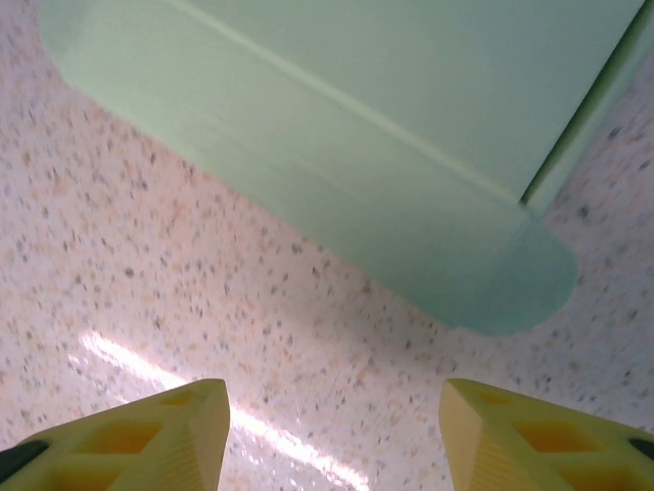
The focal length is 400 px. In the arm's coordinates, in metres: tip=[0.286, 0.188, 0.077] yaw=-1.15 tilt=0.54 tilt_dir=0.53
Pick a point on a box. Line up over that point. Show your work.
Box: pixel (388, 102)
Where the gripper would land: (344, 351)
Offset right in the image ≈ 0.015 m
Offset up in the image ≈ 0.079 m
Image right, in the arm's axes = (cos(yaw), sin(yaw)) = (cos(-1.15), sin(-1.15)) = (0.408, -0.913)
Image up, in the arm's axes = (-sin(yaw), cos(yaw)) = (0.913, 0.408)
Move = offset right × image right + offset up × image up = 0.015 × (0.408, -0.913) + 0.079 × (0.913, 0.408) = (0.078, 0.019) m
Goal = tip + move = (0.286, 0.188) + (0.078, 0.019) = (0.364, 0.207) m
Distance to move = √(0.078² + 0.019²) = 0.080 m
Lined up already (within 0.02 m)? 0.080 ≥ 0.02, so no
